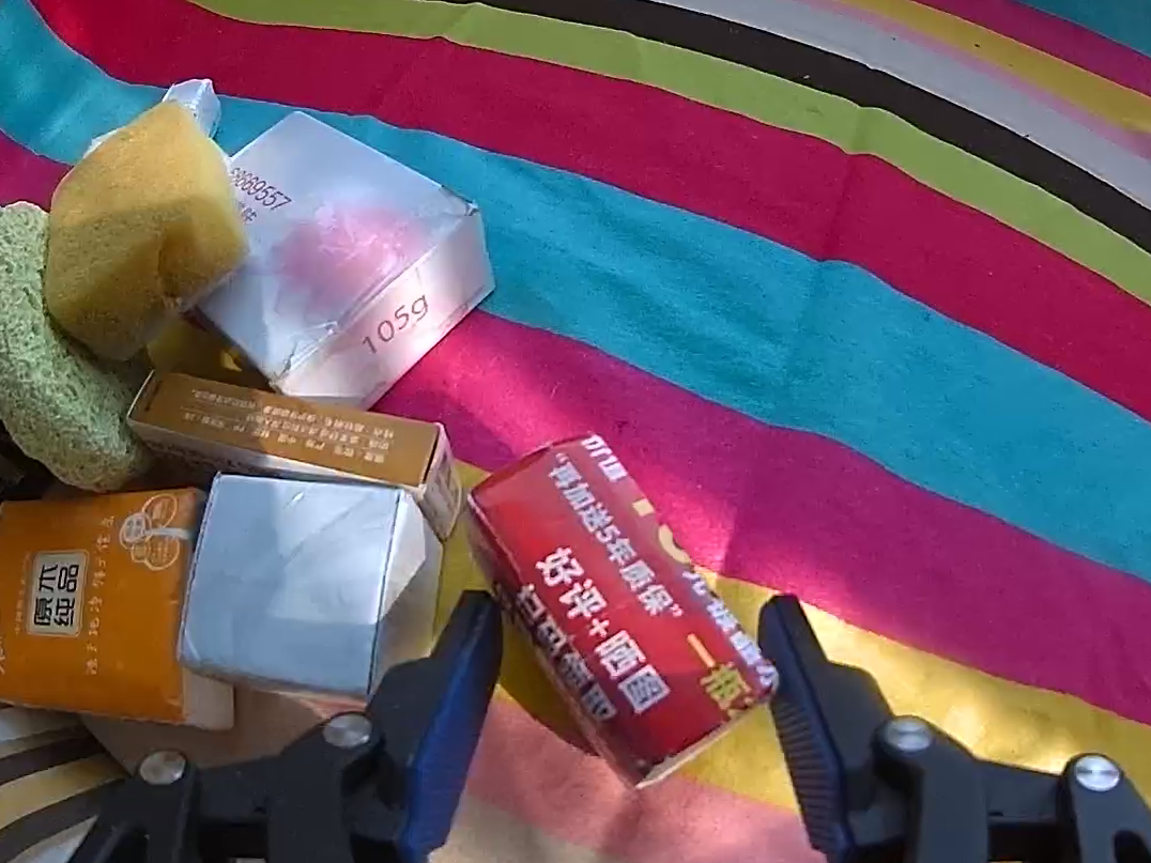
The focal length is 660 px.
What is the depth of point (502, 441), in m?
0.157
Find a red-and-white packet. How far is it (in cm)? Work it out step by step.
Pixel: (648, 659)
Edge pixels: (538, 655), (680, 549)
Apparent span = √((680 - 538)² + (655 - 549)²) = 177 px
True span ≈ 2.8 cm
Distance from the camera = focal length × true span / apparent span = 660 × 2.8 / 177 = 10.4 cm
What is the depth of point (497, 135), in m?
0.215
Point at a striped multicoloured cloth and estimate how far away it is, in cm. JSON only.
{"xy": [1004, 297], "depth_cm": 19.5}
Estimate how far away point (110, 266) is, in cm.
10.5
